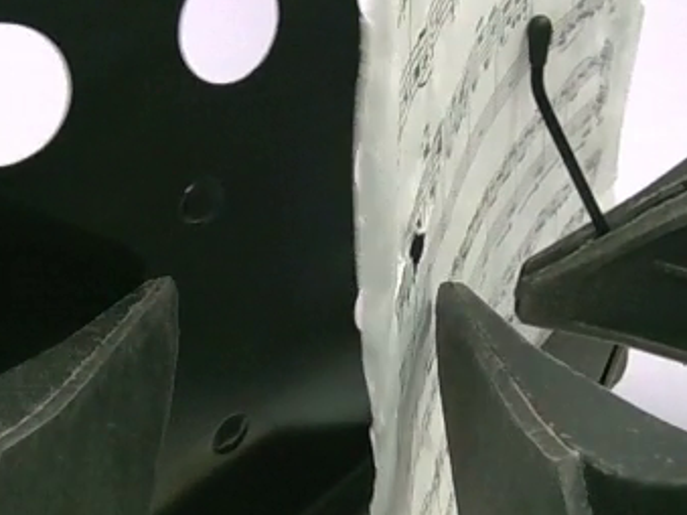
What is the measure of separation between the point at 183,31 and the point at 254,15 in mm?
16

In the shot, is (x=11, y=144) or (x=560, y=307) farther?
(x=560, y=307)

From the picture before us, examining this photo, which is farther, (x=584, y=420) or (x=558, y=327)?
(x=558, y=327)

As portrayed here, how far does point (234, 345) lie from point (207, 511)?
4.2 cm

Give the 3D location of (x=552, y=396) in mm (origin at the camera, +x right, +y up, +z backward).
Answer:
(24, -16, -92)

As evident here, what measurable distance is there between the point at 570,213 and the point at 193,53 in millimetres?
155

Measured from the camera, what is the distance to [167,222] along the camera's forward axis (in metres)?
0.149

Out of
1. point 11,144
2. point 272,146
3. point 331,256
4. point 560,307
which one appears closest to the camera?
point 11,144

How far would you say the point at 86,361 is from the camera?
0.338ft

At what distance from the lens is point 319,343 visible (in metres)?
0.200

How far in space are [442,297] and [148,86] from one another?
62 mm

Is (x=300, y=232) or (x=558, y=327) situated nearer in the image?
(x=300, y=232)

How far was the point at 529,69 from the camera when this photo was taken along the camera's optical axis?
0.194m

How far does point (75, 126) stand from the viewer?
0.126 meters

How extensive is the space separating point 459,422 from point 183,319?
6.5 centimetres

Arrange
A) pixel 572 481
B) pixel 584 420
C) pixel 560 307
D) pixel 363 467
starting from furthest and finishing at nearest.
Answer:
pixel 363 467, pixel 560 307, pixel 584 420, pixel 572 481

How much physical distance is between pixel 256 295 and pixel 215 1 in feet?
0.216

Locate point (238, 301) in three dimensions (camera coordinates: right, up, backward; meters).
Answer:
(-0.023, -0.009, -0.172)

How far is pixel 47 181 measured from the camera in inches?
4.96

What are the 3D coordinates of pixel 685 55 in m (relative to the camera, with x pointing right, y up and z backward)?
(0.270, 0.159, -0.614)

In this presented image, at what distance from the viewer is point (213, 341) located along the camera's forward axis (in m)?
0.170

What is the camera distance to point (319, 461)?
21.8 cm

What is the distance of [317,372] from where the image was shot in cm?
20.4
